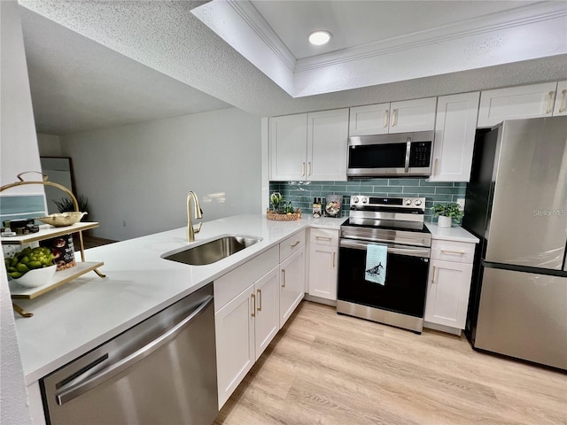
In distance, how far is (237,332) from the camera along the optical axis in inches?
53.4

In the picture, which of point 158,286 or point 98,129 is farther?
point 98,129

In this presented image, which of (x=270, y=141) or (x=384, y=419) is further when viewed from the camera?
(x=270, y=141)

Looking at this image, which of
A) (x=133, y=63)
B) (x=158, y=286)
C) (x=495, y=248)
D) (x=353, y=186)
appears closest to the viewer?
(x=158, y=286)

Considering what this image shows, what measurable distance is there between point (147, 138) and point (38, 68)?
1.99 meters

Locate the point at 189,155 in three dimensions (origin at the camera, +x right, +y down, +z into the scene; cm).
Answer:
(-155, -94, 379)

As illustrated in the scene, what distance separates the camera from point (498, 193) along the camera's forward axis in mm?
1642

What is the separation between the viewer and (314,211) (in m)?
2.70

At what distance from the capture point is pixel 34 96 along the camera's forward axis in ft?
9.60

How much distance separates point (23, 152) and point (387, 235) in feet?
7.27

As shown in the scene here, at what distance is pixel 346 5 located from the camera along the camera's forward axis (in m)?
1.35

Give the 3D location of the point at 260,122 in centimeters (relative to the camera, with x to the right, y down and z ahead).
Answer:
(-32, -122, 313)

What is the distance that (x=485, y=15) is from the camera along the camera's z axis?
1.44 meters

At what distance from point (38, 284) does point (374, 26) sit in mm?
2197

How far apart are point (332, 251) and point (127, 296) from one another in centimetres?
178

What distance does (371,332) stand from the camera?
2.07 meters

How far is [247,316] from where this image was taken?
144 cm

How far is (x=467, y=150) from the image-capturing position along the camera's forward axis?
199cm

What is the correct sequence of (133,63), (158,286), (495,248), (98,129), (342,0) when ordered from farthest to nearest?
(98,129) → (133,63) → (495,248) → (342,0) → (158,286)

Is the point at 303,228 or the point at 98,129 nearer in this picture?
the point at 303,228

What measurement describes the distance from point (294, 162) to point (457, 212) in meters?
1.69

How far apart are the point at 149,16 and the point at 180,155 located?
300 cm

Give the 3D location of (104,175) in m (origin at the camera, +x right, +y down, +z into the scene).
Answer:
(-3.79, -0.78, 4.89)
